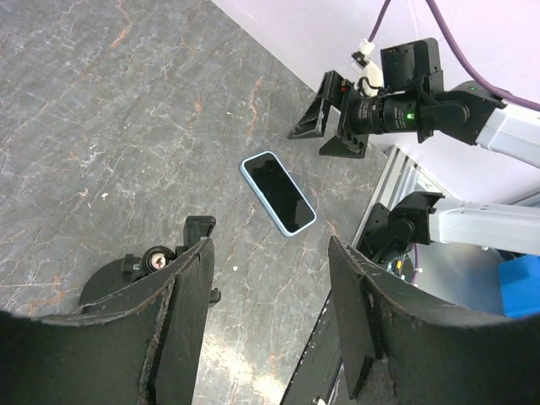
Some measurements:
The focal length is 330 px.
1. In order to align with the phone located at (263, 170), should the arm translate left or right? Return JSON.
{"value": "left"}
